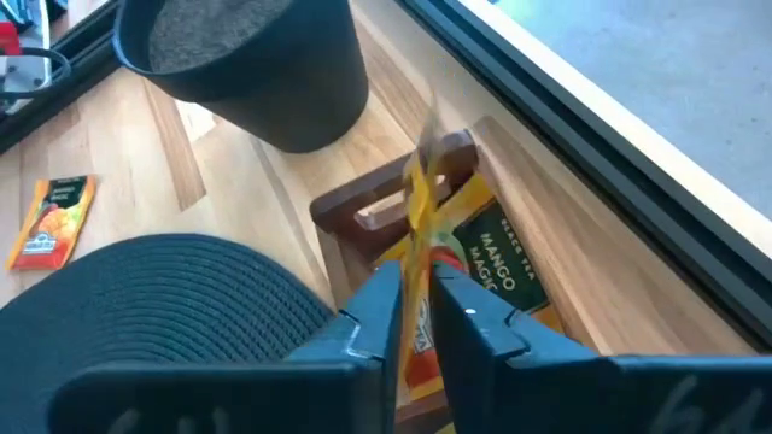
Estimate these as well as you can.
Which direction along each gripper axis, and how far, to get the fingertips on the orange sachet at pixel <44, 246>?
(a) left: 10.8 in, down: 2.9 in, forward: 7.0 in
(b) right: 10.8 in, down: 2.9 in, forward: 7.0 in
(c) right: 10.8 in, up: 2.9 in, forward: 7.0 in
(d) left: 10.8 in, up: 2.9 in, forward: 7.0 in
(a)
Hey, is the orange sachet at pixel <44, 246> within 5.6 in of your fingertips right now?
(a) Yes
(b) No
(b)
